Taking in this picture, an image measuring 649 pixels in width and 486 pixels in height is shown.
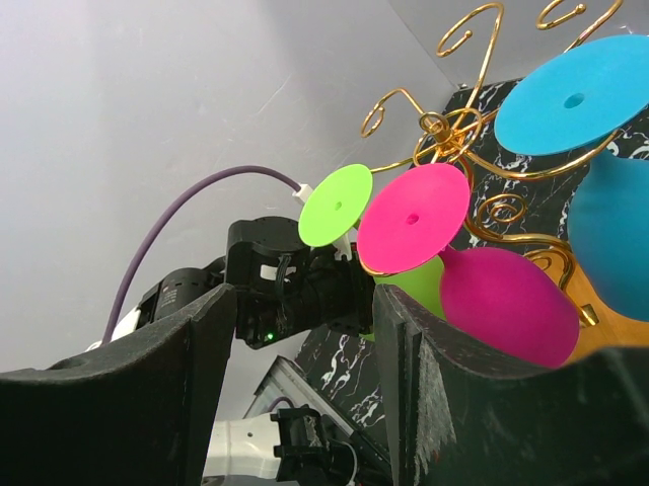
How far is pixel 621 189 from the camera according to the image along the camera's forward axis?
215 mm

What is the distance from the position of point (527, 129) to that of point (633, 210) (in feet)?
0.25

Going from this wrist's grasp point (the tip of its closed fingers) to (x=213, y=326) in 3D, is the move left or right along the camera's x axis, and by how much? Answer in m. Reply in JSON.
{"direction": "left", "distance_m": 0.024}

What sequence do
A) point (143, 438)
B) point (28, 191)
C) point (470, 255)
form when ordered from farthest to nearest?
point (28, 191), point (470, 255), point (143, 438)

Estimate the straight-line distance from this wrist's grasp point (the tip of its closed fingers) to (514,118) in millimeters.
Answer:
152

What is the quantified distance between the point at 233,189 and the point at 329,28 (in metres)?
0.36

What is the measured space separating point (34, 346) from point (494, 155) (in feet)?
2.73

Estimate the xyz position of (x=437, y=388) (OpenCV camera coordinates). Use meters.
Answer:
(0.021, 0.026, 0.073)

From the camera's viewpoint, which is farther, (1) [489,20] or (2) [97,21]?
(1) [489,20]

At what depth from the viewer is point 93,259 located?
64.1 cm

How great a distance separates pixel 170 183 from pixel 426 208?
557mm

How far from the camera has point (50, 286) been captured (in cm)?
61.9

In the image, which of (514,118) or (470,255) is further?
(470,255)

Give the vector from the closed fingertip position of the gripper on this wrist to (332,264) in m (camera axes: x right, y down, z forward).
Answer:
(0.015, 0.002, 0.261)

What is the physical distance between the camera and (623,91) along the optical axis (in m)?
0.17

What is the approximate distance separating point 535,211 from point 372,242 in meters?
0.45

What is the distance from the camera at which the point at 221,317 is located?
0.409ft

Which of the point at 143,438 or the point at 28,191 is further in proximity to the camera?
the point at 28,191

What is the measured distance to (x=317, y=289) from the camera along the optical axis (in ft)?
1.28

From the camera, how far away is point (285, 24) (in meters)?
0.72

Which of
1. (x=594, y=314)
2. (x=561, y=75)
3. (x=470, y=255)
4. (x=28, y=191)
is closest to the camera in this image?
(x=561, y=75)

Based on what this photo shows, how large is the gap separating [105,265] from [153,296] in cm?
35.1

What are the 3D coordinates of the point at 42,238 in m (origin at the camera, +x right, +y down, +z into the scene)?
(-0.432, -0.013, 0.602)

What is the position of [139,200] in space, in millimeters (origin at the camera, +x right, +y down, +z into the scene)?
(-307, -76, 657)

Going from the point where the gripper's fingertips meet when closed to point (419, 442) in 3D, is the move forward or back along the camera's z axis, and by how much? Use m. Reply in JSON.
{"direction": "back", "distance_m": 0.064}

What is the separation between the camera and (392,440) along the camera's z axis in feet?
0.37

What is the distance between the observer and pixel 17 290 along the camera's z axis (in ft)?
1.97
